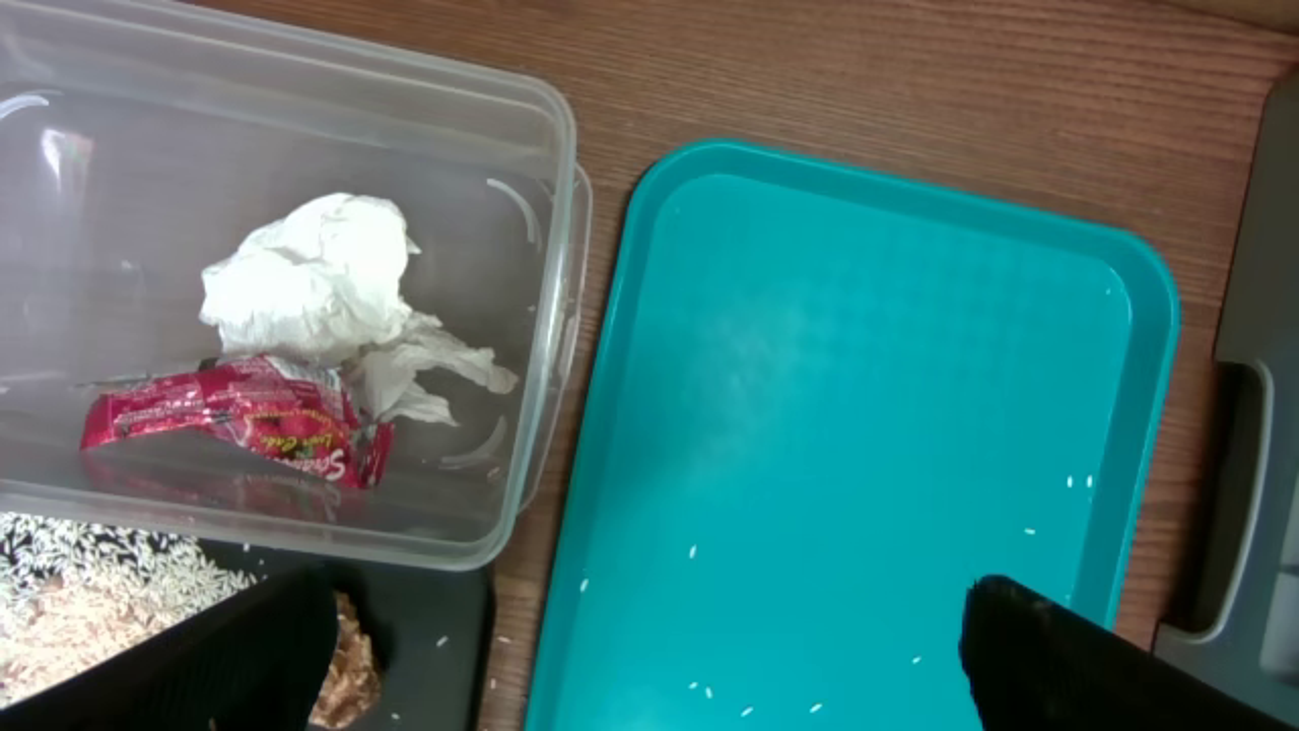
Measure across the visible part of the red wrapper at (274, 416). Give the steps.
Physical span ~ 12.2 cm
Edges: (111, 392), (391, 433)
Span in pixels = sqrt((391 - 111)**2 + (433 - 392)**2) = 283 px
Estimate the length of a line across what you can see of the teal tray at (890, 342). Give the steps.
Physical span ~ 30.4 cm
Edges: (582, 425), (1128, 542)
Span in pixels = sqrt((1128 - 582)**2 + (542 - 425)**2) = 558 px
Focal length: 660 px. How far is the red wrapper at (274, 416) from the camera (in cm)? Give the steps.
Depth = focal length * physical span / span in pixels = 660 * 12.2 / 283 = 28.5 cm
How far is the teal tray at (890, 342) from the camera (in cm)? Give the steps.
Depth = focal length * physical span / span in pixels = 660 * 30.4 / 558 = 36.0 cm
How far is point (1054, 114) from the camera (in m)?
0.36
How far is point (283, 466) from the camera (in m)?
0.31
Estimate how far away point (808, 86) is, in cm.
35.2
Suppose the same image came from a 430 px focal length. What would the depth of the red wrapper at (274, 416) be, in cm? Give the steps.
Depth = focal length * physical span / span in pixels = 430 * 12.2 / 283 = 18.5 cm
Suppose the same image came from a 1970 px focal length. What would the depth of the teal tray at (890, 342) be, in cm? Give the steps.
Depth = focal length * physical span / span in pixels = 1970 * 30.4 / 558 = 107.3 cm
